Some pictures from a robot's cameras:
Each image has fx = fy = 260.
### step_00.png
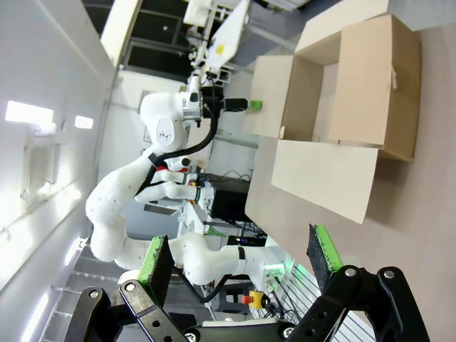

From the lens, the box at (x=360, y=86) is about 0.39 m away.
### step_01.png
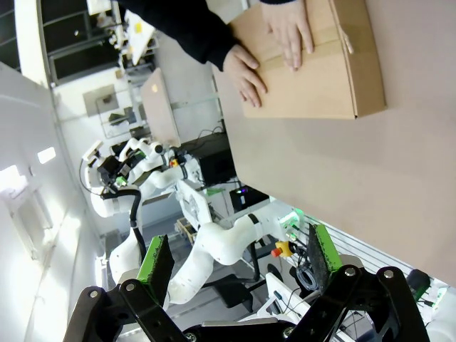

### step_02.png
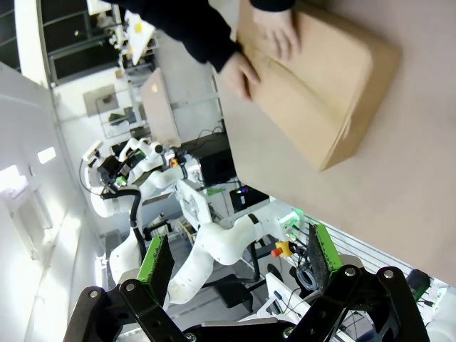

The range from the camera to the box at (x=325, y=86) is 0.40 m.
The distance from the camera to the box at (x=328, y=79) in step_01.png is 0.37 m.
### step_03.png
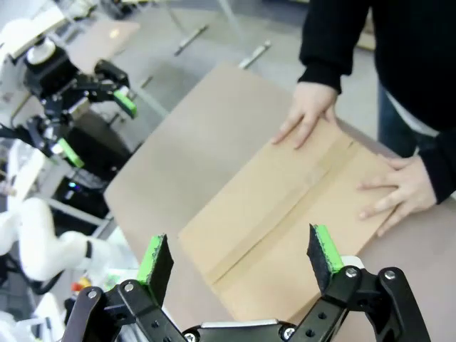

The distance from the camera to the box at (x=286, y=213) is 0.41 m.
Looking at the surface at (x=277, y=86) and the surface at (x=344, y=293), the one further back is the surface at (x=277, y=86).
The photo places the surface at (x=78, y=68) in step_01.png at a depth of 4.66 m.
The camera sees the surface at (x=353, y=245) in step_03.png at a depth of 0.33 m.
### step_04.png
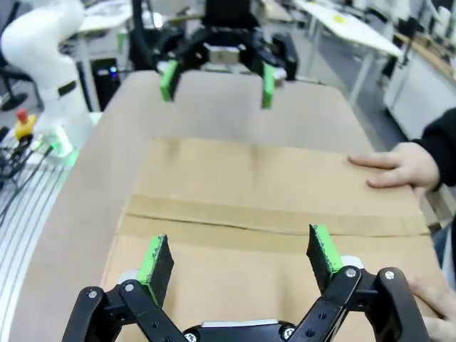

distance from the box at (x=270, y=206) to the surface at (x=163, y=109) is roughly 0.38 m
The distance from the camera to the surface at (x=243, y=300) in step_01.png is 2.68 m.
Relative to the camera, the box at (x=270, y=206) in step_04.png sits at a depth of 0.25 m.
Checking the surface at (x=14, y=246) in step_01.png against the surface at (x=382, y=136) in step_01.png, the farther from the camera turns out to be the surface at (x=14, y=246) in step_01.png.
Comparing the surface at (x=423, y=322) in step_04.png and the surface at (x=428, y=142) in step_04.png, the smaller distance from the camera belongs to the surface at (x=423, y=322) in step_04.png.
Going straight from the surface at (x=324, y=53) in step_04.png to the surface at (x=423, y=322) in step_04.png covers 3.99 m.
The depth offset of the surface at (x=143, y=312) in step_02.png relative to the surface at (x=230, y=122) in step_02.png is -0.92 m.
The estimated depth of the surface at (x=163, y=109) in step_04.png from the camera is 0.53 m.
